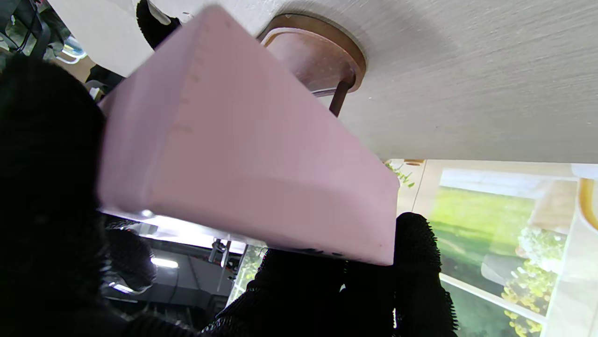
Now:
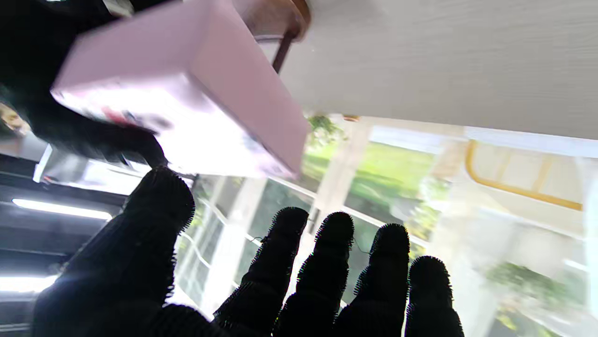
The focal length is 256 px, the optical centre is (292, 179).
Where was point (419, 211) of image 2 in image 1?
[523, 273]
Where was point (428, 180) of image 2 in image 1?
[530, 232]
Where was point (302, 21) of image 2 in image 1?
[357, 70]
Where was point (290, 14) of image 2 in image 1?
[344, 65]
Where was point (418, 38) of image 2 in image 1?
[503, 68]
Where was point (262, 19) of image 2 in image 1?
[314, 74]
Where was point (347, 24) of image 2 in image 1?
[409, 65]
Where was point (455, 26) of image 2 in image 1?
[557, 47]
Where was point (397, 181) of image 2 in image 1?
[485, 233]
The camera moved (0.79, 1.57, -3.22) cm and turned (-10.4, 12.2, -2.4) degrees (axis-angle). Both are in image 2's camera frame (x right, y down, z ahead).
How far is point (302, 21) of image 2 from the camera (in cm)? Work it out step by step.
Match in image 1: (357, 70)
Lens distortion: small
With the camera's turn undone = (357, 70) rotated by (10.4, -12.2, 2.4) degrees = (310, 17)
Disparity in x = 310 - 302 = 8 px, too small to triangulate
Depth by eye: about 30.5 cm
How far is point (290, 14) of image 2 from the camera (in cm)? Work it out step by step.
Match in image 1: (344, 65)
Lens distortion: small
With the camera's turn undone = (344, 65) rotated by (10.4, -12.2, 2.4) degrees = (297, 9)
Disparity in x = 297 - 290 = 7 px, too small to triangulate
Depth by eye: about 30.4 cm
